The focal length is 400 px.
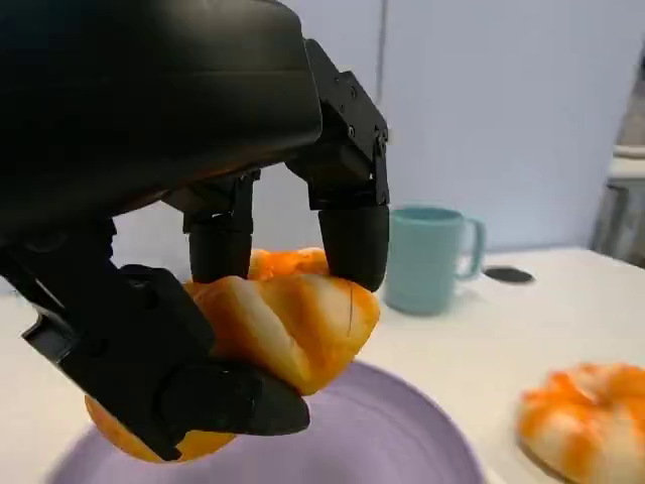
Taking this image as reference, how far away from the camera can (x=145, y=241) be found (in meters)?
0.446

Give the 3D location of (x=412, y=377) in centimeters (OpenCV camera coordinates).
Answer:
(6.3, 10.0, 29.5)

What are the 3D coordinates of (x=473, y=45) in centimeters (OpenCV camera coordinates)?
(16.7, -22.9, 45.4)

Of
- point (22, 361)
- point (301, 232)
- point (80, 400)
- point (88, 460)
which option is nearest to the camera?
point (88, 460)

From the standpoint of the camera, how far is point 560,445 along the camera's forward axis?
0.685 ft

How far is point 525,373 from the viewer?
30.0 cm

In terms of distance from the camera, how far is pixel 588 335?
359mm

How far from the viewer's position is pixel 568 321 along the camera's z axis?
1.263ft

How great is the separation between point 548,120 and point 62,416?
0.595 meters

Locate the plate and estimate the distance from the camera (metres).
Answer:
(402, 444), 0.223 metres

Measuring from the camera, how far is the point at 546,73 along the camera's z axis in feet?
1.601

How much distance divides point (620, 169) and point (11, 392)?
4.748 ft

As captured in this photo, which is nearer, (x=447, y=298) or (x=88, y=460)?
(x=88, y=460)

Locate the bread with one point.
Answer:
[287,322]

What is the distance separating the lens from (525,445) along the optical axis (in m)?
0.233

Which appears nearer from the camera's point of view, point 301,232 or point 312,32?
point 312,32

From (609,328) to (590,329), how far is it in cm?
2.0

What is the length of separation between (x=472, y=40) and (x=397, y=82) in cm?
9.9

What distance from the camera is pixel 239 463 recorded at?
0.212m
